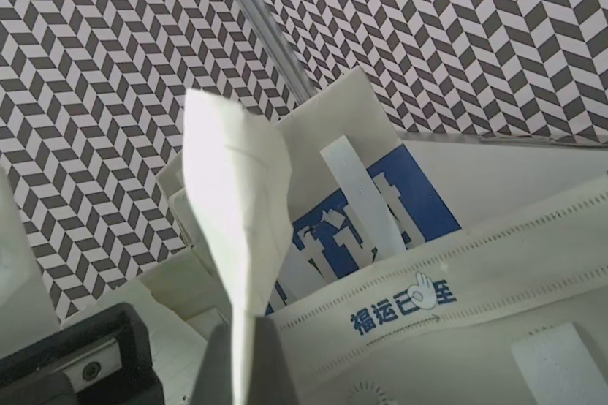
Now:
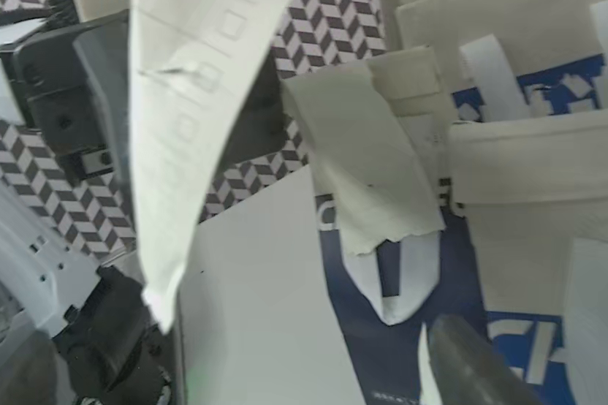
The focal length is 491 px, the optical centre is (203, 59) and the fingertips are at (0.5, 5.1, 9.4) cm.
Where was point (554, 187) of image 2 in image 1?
[323, 368]
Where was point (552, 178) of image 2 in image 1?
[318, 360]
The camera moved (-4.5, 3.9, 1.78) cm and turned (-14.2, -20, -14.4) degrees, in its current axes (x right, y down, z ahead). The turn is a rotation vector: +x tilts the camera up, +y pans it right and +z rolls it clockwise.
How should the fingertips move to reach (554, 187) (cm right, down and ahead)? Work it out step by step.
In image 1: (323, 368)
Lens distortion: small
Corrected for the turn = (323, 368) rotated by (14.2, 20, 14.4) degrees = (427, 285)
Parallax in x = 427 - 554 = -127 px
Pixels from centre = 427 - 203 = 224 px
Depth = (focal length · move right - pixels from centre · move ahead) / parallax = (491 · (-4.5) - 224 · 1.78) / (-127) = (-2209.5 - 398.72) / (-127) = -2608.22 / (-127) = 20.5 cm
Right of the camera ≈ 14.5 cm
Down from the camera ≈ 5.0 cm
From the fingertips = (right, down, depth) - fingertips = (14.5, 5.0, 20.5) - (0.5, 5.1, 9.4) = (14.0, -0.1, 11.1) cm
Would closing now pinch that exact spot? no
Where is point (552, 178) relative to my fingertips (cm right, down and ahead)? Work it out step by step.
In image 1: (318, 360)
Lens distortion: small
Corrected for the turn = (318, 360) rotated by (14.2, 20, 14.4) degrees = (425, 276)
Parallax in x = 425 - 552 = -127 px
Pixels from centre = 425 - 203 = 222 px
Depth = (focal length · move right - pixels from centre · move ahead) / parallax = (491 · (-4.5) - 222 · 1.78) / (-127) = (-2209.5 - 395.16) / (-127) = -2604.66 / (-127) = 20.5 cm
Right of the camera ≈ 14.5 cm
Down from the camera ≈ 4.6 cm
From the fingertips = (right, down, depth) - fingertips = (14.5, 4.6, 20.5) - (0.5, 5.1, 9.4) = (14.0, -0.5, 11.1) cm
Would closing now pinch that exact spot? no
